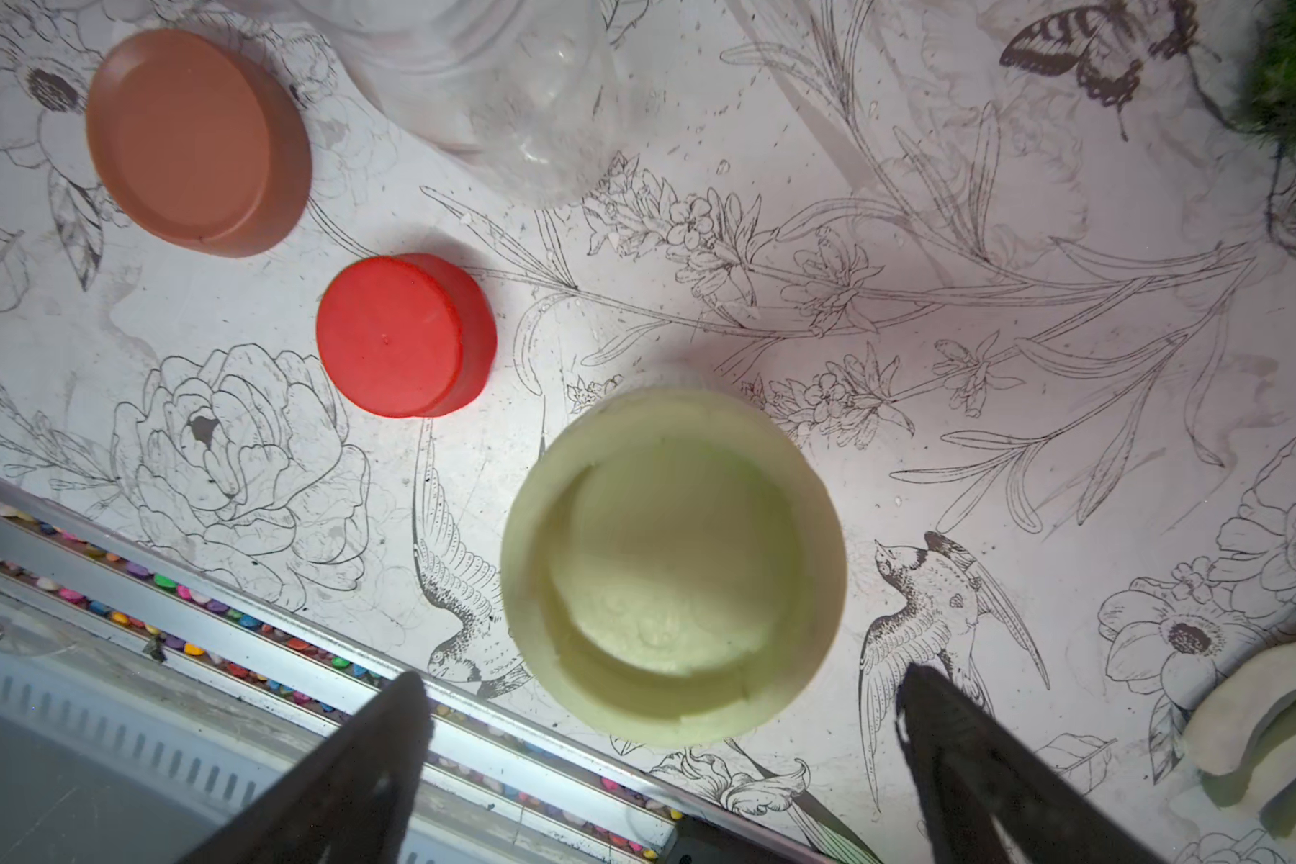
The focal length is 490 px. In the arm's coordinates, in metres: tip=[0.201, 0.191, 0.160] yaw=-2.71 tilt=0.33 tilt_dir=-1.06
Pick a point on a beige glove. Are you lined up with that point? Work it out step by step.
Beige glove: pixel (1230, 748)
Spot straight below the gripper: (669, 635)
Error right in the image ≈ 0.292 m
Error up in the image ≈ -0.128 m
Image right, in the arm's axes = (cos(yaw), sin(yaw)) = (cos(-2.71), sin(-2.71)) = (-0.908, -0.418)
Image up, in the arm's axes = (-sin(yaw), cos(yaw)) = (0.418, -0.908)
Move = error right × image right + error up × image up = 0.292 × (-0.908, -0.418) + (-0.128) × (0.418, -0.908) = (-0.319, -0.006) m
New position = tip + move = (0.201, 0.191) + (-0.319, -0.006) = (-0.118, 0.185) m
Distance to move = √((-0.319)² + (-0.006)²) = 0.319 m
Lined up (within 0.02 m)? 0.319 ≥ 0.02, so no
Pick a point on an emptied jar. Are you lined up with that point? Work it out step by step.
Emptied jar: pixel (491, 76)
Spot straight below the gripper: (669, 635)
Error right in the image ≈ -0.047 m
Error up in the image ≈ 0.126 m
Image right, in the arm's axes = (cos(yaw), sin(yaw)) = (cos(-2.71), sin(-2.71)) = (-0.908, -0.418)
Image up, in the arm's axes = (-sin(yaw), cos(yaw)) = (0.418, -0.908)
Move = error right × image right + error up × image up = -0.047 × (-0.908, -0.418) + 0.126 × (0.418, -0.908) = (0.095, -0.095) m
New position = tip + move = (0.201, 0.191) + (0.095, -0.095) = (0.296, 0.096) m
Distance to move = √(0.095² + (-0.095)²) = 0.134 m
Lined up (within 0.02 m)? 0.134 ≥ 0.02, so no
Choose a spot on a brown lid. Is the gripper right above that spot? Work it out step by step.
Brown lid: pixel (194, 124)
Spot straight below the gripper: (669, 635)
Error right in the image ≈ -0.207 m
Error up in the image ≈ 0.151 m
Image right, in the arm's axes = (cos(yaw), sin(yaw)) = (cos(-2.71), sin(-2.71)) = (-0.908, -0.418)
Image up, in the arm's axes = (-sin(yaw), cos(yaw)) = (0.418, -0.908)
Move = error right × image right + error up × image up = -0.207 × (-0.908, -0.418) + 0.151 × (0.418, -0.908) = (0.251, -0.051) m
New position = tip + move = (0.201, 0.191) + (0.251, -0.051) = (0.452, 0.140) m
Distance to move = √(0.251² + (-0.051)²) = 0.256 m
Lined up (within 0.02 m)? 0.256 ≥ 0.02, so no
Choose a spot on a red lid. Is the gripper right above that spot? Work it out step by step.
Red lid: pixel (405, 322)
Spot straight below the gripper: (669, 635)
Error right in the image ≈ -0.116 m
Error up in the image ≈ 0.074 m
Image right, in the arm's axes = (cos(yaw), sin(yaw)) = (cos(-2.71), sin(-2.71)) = (-0.908, -0.418)
Image up, in the arm's axes = (-sin(yaw), cos(yaw)) = (0.418, -0.908)
Move = error right × image right + error up × image up = -0.116 × (-0.908, -0.418) + 0.074 × (0.418, -0.908) = (0.136, -0.019) m
New position = tip + move = (0.201, 0.191) + (0.136, -0.019) = (0.337, 0.172) m
Distance to move = √(0.136² + (-0.019)²) = 0.137 m
Lined up (within 0.02 m)? 0.137 ≥ 0.02, so no
